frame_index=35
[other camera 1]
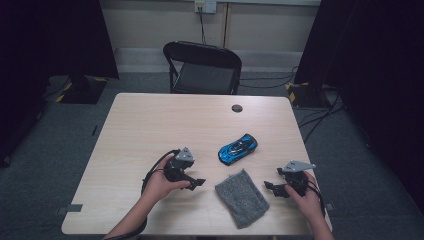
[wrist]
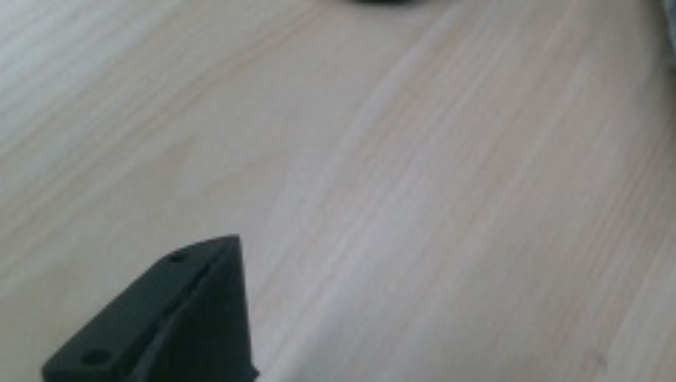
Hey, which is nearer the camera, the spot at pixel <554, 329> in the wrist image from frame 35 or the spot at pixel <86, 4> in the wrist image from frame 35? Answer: The spot at pixel <554, 329> in the wrist image from frame 35
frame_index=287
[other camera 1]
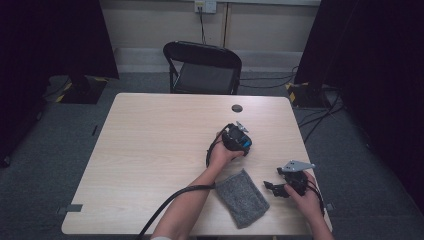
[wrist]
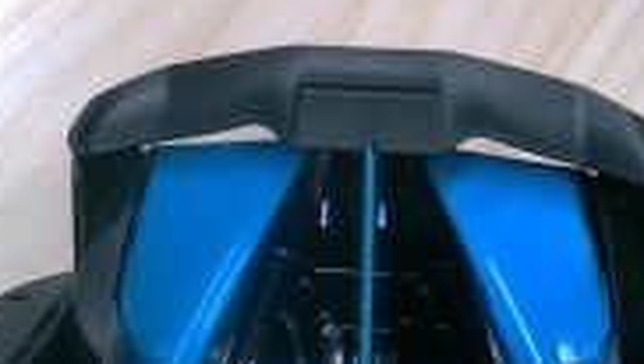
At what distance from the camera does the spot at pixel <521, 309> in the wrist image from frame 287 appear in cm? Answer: 7.6 cm
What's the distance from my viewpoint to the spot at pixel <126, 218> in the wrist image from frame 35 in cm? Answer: 15.0 cm
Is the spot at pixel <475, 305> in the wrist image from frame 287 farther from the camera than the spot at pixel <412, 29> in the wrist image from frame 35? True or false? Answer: False
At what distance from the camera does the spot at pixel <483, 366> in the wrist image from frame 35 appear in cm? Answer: 13.1 cm
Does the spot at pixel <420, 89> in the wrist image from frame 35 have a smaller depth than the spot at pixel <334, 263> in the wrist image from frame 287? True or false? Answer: False
